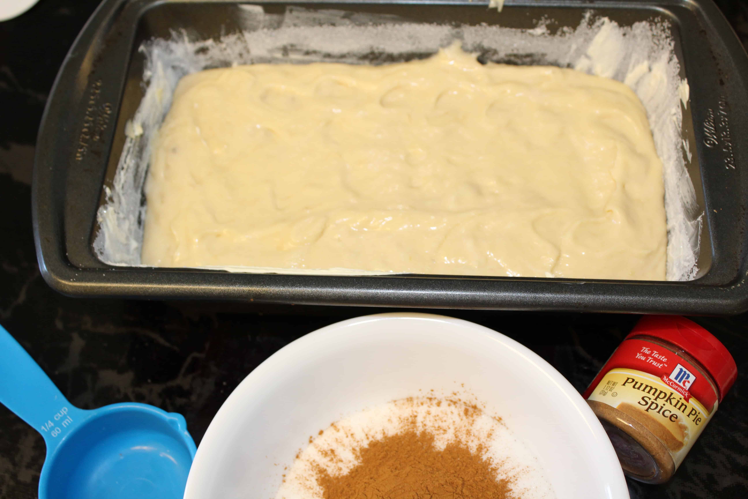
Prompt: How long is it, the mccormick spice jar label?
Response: 47 mm

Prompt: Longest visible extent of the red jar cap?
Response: 45 mm

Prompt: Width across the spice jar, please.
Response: 48 mm

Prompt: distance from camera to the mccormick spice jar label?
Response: 264 mm

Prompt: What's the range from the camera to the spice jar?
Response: 264 mm

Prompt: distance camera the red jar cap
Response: 268 mm

